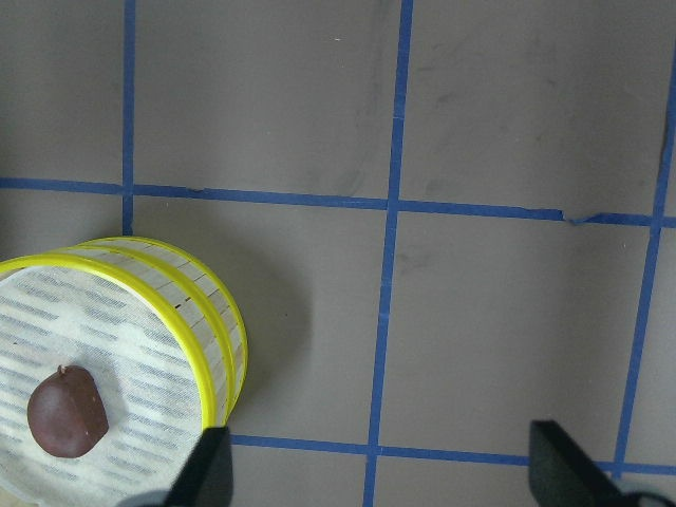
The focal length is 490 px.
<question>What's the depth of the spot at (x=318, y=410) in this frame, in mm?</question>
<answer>I'd say 471 millimetres.</answer>
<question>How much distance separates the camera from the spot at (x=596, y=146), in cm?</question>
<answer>Roughly 42.8 centimetres.</answer>
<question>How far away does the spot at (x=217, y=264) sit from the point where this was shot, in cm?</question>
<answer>About 45.5 centimetres from the camera.</answer>
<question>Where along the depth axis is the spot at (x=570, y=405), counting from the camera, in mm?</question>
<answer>Somewhere near 461 millimetres.</answer>
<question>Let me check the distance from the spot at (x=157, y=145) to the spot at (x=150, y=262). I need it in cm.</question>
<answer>Approximately 12.0 centimetres.</answer>
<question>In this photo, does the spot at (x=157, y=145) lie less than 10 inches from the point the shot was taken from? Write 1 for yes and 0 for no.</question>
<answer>0</answer>
